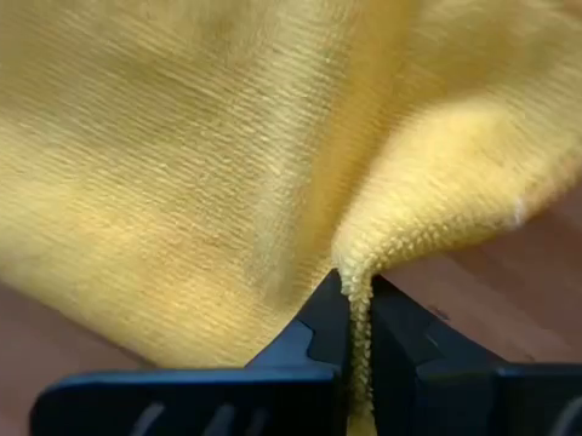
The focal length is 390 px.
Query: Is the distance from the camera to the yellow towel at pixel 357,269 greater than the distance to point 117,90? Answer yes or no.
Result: no
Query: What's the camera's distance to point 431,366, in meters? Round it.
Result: 0.06 m
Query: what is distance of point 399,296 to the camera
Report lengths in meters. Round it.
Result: 0.08 m
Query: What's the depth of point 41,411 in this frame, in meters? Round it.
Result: 0.04 m
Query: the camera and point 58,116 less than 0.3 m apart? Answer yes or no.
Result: yes
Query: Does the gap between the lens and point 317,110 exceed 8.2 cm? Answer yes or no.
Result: yes
